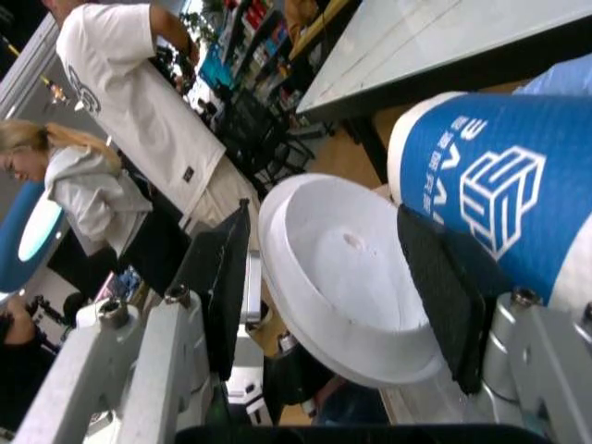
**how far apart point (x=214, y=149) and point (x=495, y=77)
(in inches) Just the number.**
40.7

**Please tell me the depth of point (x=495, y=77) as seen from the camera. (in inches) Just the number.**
11.9

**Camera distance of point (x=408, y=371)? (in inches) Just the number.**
5.2

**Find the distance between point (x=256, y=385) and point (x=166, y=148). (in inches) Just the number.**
43.4

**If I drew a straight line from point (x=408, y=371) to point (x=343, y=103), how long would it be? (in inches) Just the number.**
20.0

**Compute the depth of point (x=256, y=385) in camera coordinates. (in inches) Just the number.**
7.8

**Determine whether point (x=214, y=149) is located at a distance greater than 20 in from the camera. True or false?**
true

